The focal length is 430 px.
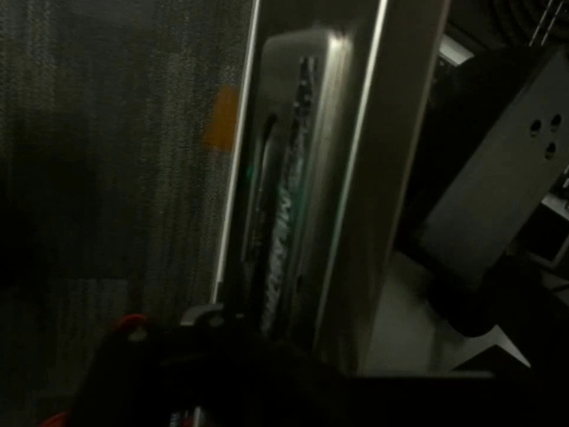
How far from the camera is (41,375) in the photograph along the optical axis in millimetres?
967

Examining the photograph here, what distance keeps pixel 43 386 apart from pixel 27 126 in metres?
0.573

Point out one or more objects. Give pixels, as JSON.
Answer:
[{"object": "matte black block", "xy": [506, 172]}]

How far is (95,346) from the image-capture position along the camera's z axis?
0.989 metres

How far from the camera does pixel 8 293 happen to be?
893 millimetres

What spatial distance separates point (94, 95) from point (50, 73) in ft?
0.264

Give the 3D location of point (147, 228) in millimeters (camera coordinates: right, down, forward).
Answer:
(-297, 32, 950)

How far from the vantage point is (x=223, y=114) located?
0.936m

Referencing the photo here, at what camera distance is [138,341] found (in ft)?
0.340

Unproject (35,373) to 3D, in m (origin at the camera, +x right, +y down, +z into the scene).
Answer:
(-0.542, 0.349, 0.961)

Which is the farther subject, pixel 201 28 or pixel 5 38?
pixel 201 28

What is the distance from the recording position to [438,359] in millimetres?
247

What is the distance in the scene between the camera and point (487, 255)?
15.5cm

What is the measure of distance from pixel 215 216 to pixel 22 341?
18.86 inches

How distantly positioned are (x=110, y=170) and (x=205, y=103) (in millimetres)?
238

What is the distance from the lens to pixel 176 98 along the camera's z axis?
0.895 metres

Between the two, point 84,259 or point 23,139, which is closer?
point 23,139
